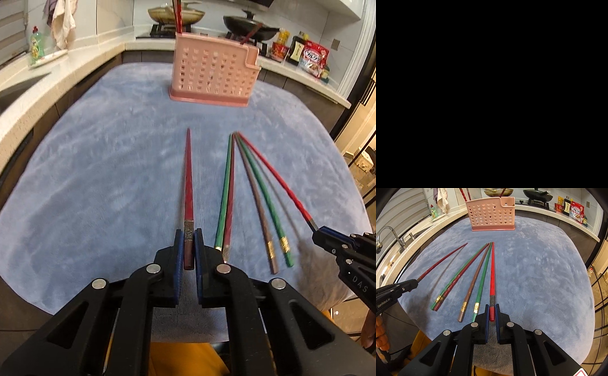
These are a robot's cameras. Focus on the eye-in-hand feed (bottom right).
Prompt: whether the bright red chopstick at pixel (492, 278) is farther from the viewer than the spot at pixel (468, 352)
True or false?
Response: True.

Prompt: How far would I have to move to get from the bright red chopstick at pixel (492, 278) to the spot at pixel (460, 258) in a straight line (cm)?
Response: ~12.3 centimeters.

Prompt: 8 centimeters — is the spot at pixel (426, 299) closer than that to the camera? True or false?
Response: False.

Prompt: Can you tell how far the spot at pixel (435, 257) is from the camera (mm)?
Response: ~266 millimeters.

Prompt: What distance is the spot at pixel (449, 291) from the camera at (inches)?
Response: ~7.2 inches.

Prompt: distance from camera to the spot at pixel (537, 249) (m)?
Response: ~0.230 meters.

